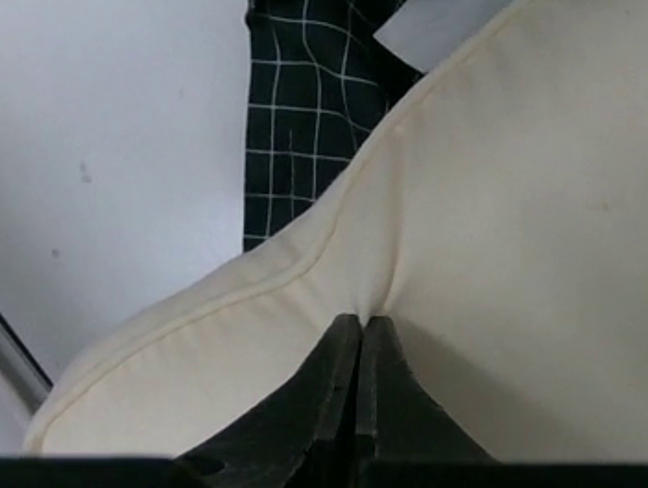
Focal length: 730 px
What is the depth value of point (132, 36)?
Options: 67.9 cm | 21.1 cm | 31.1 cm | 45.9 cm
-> 31.1 cm
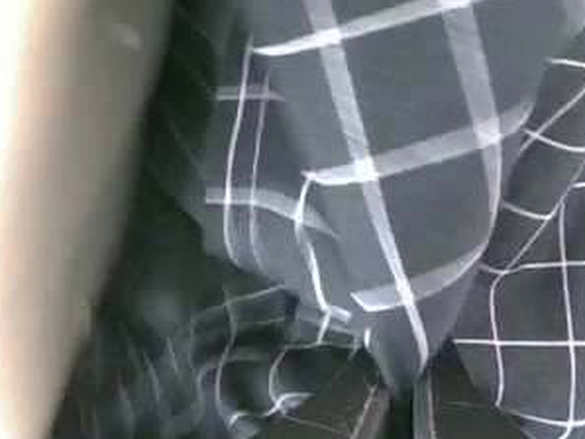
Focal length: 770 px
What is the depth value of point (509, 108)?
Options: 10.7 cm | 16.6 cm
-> 10.7 cm
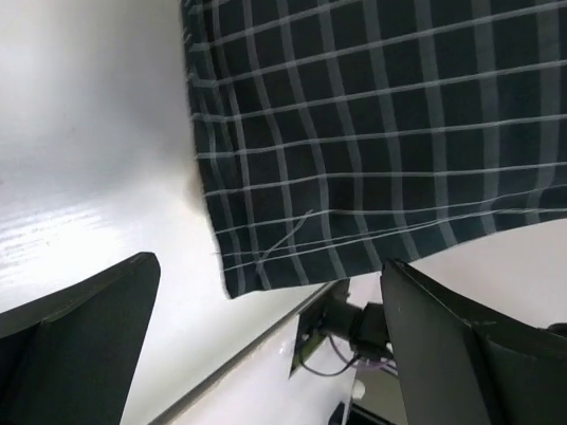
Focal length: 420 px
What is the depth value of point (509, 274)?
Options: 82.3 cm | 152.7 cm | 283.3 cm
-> 82.3 cm
